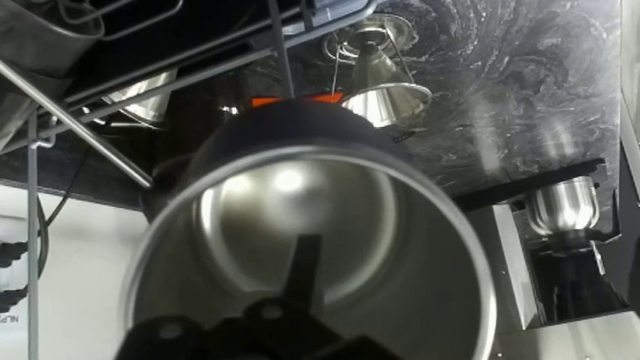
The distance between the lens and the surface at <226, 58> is 0.317 metres.
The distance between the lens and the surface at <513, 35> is 0.656 metres.
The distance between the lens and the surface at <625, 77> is 3.094 metres.
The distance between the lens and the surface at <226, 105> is 0.609 metres.
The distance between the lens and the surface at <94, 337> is 0.654 metres.
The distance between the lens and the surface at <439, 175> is 1.191 metres.
